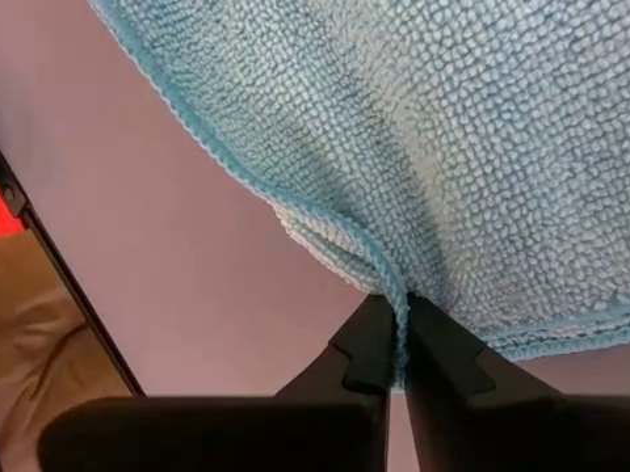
camera range to the spot at (460,222) ... 111 millimetres
the spot at (494,112) camera distance ... 101 millimetres
depth to the spot at (550,192) ... 99 millimetres
the spot at (466,98) range from camera ... 103 millimetres
spatial distance the spot at (550,192) to the spot at (326,57) ... 72 millimetres
